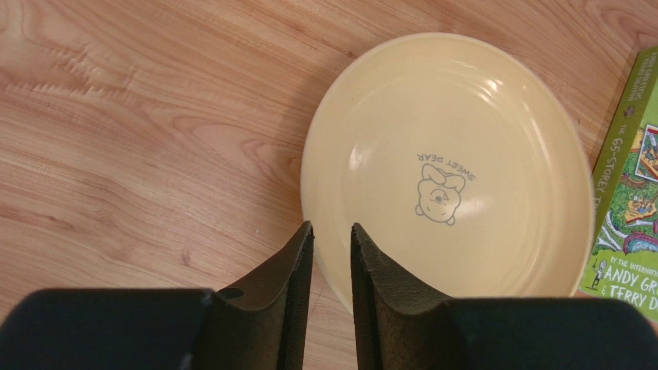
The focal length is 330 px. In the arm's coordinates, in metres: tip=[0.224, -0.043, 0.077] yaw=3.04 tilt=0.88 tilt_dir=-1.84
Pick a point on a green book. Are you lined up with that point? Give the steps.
Green book: at (620, 276)
Spot straight below the gripper: (311, 215)
Gap right in the picture ≈ 0.226 m
Gap up in the picture ≈ -0.045 m
Picture right, in the arm's axes = (cos(yaw), sin(yaw)) = (cos(3.04), sin(3.04)) = (-0.995, 0.101)
Picture up, in the arm's axes = (-sin(yaw), cos(yaw)) = (-0.101, -0.995)
Move = gap right * picture right + gap up * picture up = 0.226 * (-0.995, 0.101) + (-0.045) * (-0.101, -0.995) = (-0.220, 0.068) m
Goal = tip + move = (0.224, -0.043) + (-0.220, 0.068) = (0.004, 0.025) m
Distance to move = sqrt((-0.220)^2 + 0.068^2) = 0.230 m
Lined up (within 0.02 m)? 0.230 >= 0.02, so no
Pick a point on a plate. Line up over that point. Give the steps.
Plate: at (444, 163)
Spot straight below the gripper: (311, 215)
Gap right in the picture ≈ 0.086 m
Gap up in the picture ≈ 0.035 m
Picture right, in the arm's axes = (cos(yaw), sin(yaw)) = (cos(3.04), sin(3.04)) = (-0.995, 0.101)
Picture up, in the arm's axes = (-sin(yaw), cos(yaw)) = (-0.101, -0.995)
Move = gap right * picture right + gap up * picture up = 0.086 * (-0.995, 0.101) + 0.035 * (-0.101, -0.995) = (-0.089, -0.026) m
Goal = tip + move = (0.224, -0.043) + (-0.089, -0.026) = (0.135, -0.069) m
Distance to move = sqrt((-0.089)^2 + (-0.026)^2) = 0.093 m
Lined up already (within 0.02 m)? 0.093 >= 0.02, so no
